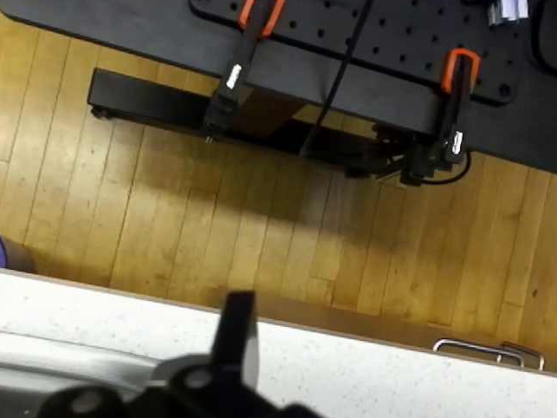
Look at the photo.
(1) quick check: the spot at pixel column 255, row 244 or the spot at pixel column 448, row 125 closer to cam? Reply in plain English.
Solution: For the spot at pixel column 255, row 244 versus the spot at pixel column 448, row 125, closer to the camera is the spot at pixel column 448, row 125.
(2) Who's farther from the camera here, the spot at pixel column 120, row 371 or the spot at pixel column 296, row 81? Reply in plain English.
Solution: Checking the spot at pixel column 120, row 371 against the spot at pixel column 296, row 81, the farther from the camera turns out to be the spot at pixel column 296, row 81.
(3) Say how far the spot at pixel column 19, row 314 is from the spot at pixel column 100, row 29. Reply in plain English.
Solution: The straight-line distance between the spot at pixel column 19, row 314 and the spot at pixel column 100, row 29 is 0.242 m.
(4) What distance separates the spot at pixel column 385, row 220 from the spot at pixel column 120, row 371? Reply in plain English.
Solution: The Euclidean distance from the spot at pixel column 385, row 220 to the spot at pixel column 120, row 371 measures 1.019 m.
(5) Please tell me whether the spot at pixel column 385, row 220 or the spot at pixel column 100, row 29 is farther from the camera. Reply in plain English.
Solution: Between the spot at pixel column 385, row 220 and the spot at pixel column 100, row 29, the more distant from the lens is the spot at pixel column 385, row 220.
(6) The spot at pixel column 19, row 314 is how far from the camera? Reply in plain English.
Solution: The range from the camera to the spot at pixel column 19, row 314 is 0.478 m.
